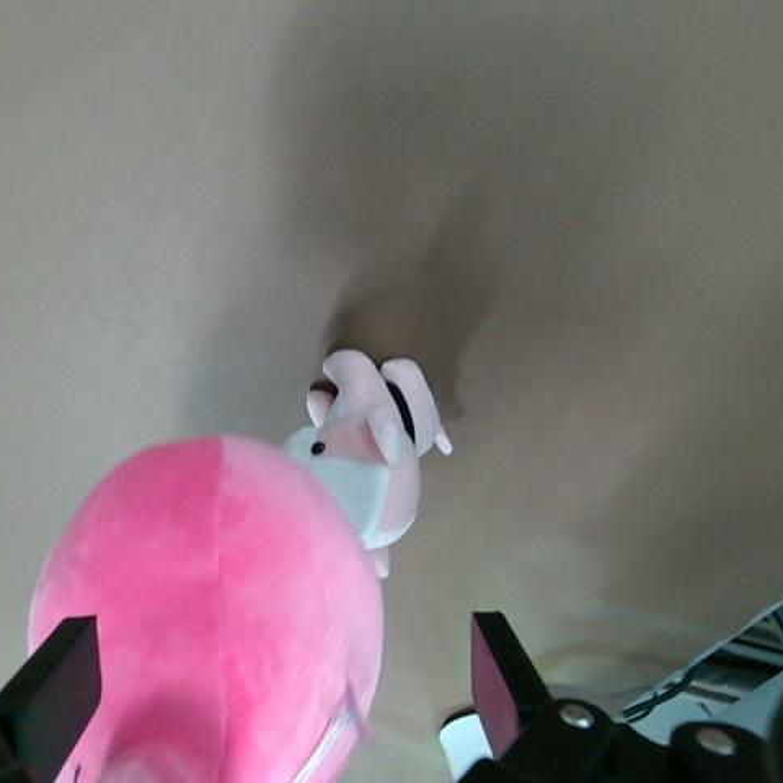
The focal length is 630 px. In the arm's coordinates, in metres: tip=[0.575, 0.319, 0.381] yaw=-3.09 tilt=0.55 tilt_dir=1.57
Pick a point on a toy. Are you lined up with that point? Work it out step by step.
Toy: pixel (211, 620)
Spot straight below the gripper: (322, 158)
Error right in the picture ≈ -0.022 m
Error up in the picture ≈ -0.012 m
Picture right, in the arm's axes = (cos(yaw), sin(yaw)) = (cos(-3.09), sin(-3.09)) = (-0.999, -0.052)
Picture up, in the arm's axes = (-sin(yaw), cos(yaw)) = (0.052, -0.999)
Move = error right × picture right + error up × picture up = -0.022 × (-0.999, -0.052) + (-0.012) × (0.052, -0.999) = (0.021, 0.013) m
New position = tip + move = (0.575, 0.319) + (0.021, 0.013) = (0.596, 0.332) m
Distance to move = √(0.021² + 0.013²) = 0.025 m
Lined up (within 0.02 m)? 0.025 ≥ 0.02, so no
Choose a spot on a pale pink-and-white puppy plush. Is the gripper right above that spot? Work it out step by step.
Pale pink-and-white puppy plush: pixel (372, 442)
Spot straight below the gripper: (322, 158)
Error right in the picture ≈ 0.039 m
Error up in the picture ≈ -0.163 m
Picture right, in the arm's axes = (cos(yaw), sin(yaw)) = (cos(-3.09), sin(-3.09)) = (-0.999, -0.052)
Picture up, in the arm's axes = (-sin(yaw), cos(yaw)) = (0.052, -0.999)
Move = error right × picture right + error up × picture up = 0.039 × (-0.999, -0.052) + (-0.163) × (0.052, -0.999) = (-0.047, 0.161) m
New position = tip + move = (0.575, 0.319) + (-0.047, 0.161) = (0.528, 0.480) m
Distance to move = √((-0.047)² + 0.161²) = 0.168 m
Lined up (within 0.02 m)? 0.168 ≥ 0.02, so no
